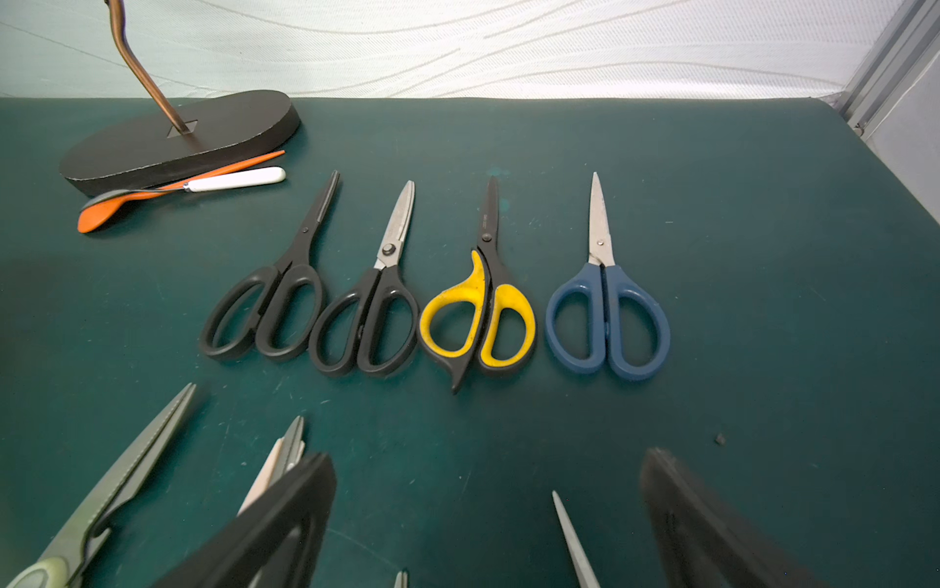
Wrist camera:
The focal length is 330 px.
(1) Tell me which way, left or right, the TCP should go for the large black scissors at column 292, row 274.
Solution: Left
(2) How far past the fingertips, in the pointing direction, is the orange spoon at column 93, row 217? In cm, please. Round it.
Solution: 22 cm
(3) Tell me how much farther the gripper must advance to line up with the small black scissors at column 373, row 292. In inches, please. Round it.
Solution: 5 in
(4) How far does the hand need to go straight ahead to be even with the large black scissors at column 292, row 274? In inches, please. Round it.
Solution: 6 in
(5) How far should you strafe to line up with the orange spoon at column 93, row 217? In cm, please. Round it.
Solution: Left by 34 cm
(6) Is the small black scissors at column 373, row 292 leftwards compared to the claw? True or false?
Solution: True
